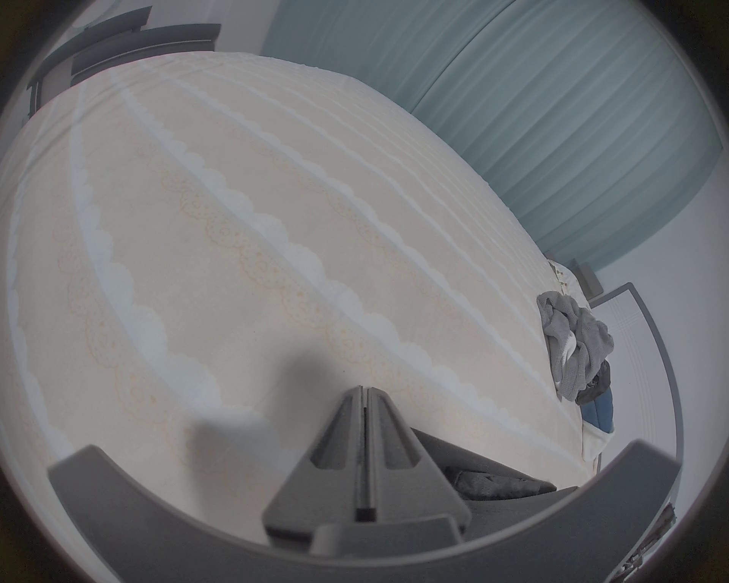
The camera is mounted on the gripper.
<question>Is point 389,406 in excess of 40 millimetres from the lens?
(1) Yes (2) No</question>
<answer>1</answer>
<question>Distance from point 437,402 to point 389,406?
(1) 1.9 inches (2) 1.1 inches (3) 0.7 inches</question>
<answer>1</answer>
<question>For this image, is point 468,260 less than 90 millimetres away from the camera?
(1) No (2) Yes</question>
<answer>1</answer>
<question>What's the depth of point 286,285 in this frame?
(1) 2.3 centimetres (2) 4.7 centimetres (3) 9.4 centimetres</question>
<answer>3</answer>
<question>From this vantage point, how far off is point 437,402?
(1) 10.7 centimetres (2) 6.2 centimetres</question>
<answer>1</answer>
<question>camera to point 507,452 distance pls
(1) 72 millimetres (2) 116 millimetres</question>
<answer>2</answer>
